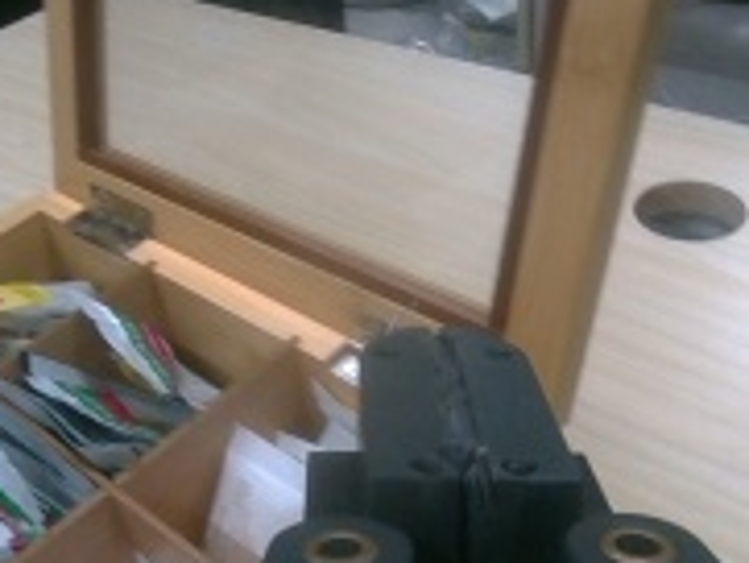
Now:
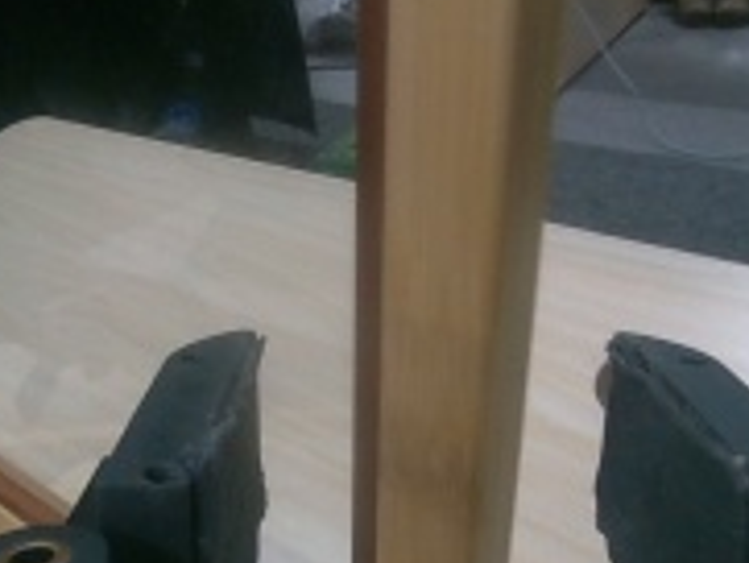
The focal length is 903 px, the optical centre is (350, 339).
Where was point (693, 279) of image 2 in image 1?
[720, 138]
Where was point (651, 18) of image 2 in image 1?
out of view
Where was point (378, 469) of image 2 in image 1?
[554, 75]
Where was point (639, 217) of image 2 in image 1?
hidden
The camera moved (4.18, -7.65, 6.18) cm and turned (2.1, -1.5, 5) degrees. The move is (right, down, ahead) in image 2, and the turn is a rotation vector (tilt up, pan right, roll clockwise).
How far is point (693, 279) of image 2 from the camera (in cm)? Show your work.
In image 1: (720, 138)
Lens distortion: small
With the camera's turn undone = (720, 138) rotated by (-2.1, 1.5, -5) degrees = (727, 138)
Shift in y = 138 - 279 = -141 px
Pixels from centre = 138 - 339 = -201 px
Depth = (focal length * move down - pixels from centre * move ahead) / shift = (903 * (-7.65) - (-201) * 6.18) / (-141) = (-6907.95 - (-1242.18)) / (-141) = -5665.77 / (-141) = 40.2 cm
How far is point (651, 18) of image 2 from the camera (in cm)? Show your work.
In image 1: out of view, so can't triangulate
Depth by eye: about 205.9 cm
